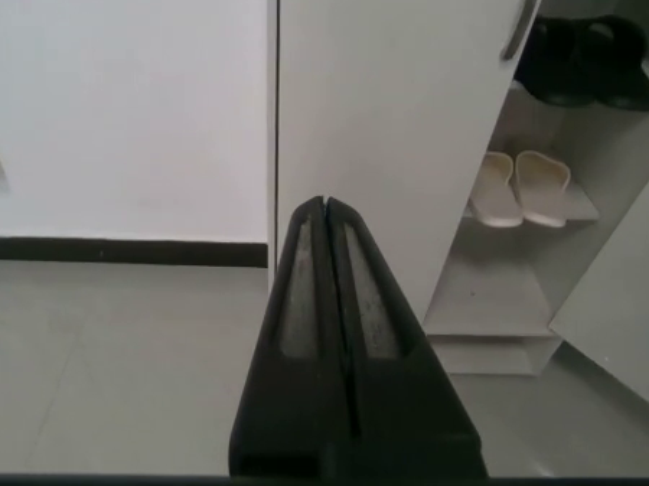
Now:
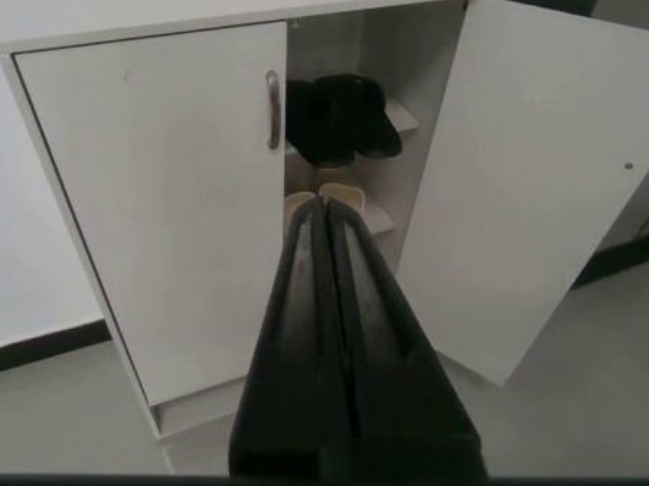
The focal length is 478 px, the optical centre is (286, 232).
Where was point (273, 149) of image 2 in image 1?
[505, 60]
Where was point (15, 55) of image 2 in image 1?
out of view
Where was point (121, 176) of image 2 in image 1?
[347, 52]
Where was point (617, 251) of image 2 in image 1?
out of view
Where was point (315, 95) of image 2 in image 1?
[554, 37]
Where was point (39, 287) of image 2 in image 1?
[210, 194]
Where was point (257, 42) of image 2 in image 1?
out of view
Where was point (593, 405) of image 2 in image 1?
out of view
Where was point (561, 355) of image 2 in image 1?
out of view
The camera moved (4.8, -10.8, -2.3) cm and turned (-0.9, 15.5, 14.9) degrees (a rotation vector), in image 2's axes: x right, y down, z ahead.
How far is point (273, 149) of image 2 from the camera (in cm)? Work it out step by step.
Same point in image 1: (505, 60)
Lens distortion: small
With the camera's turn undone = (505, 60) rotated by (0.9, -15.5, -14.9) degrees = (317, 32)
Shift in y = 32 - 149 = -117 px
Pixels from centre = 32 - 232 = -200 px
Depth = (focal length * move down - pixels from centre * move ahead) / shift = (478 * (-10.8) - (-200) * (-2.3)) / (-117) = (-5162.4 - 460) / (-117) = -5622.4 / (-117) = 48.1 cm
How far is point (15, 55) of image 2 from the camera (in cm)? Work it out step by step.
Same point in image 1: out of view, so can't triangulate
Depth ≈ 33.7 cm
